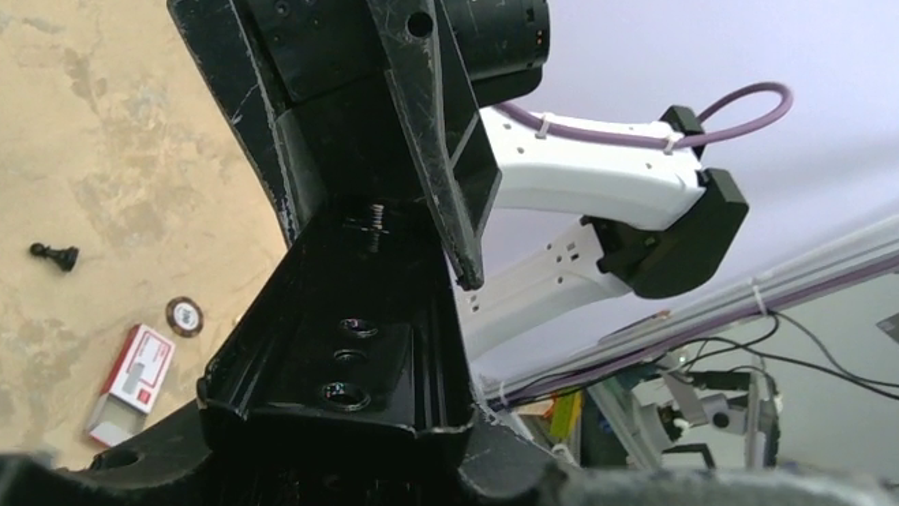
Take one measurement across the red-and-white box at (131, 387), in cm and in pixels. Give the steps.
Physical size ≈ 4.0 cm
Edge pixels: (108, 377), (156, 399)
Size in the image = √((156 - 108)² + (399 - 377)²) = 53 px
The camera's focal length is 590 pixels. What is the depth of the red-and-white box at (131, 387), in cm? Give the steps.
Depth = focal length × physical size / size in the image = 590 × 4.0 / 53 = 44.5 cm
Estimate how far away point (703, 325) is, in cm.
80.7
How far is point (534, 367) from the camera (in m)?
0.940
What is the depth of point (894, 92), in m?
0.669
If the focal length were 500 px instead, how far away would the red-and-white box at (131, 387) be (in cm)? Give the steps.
Depth = focal length × physical size / size in the image = 500 × 4.0 / 53 = 37.7 cm
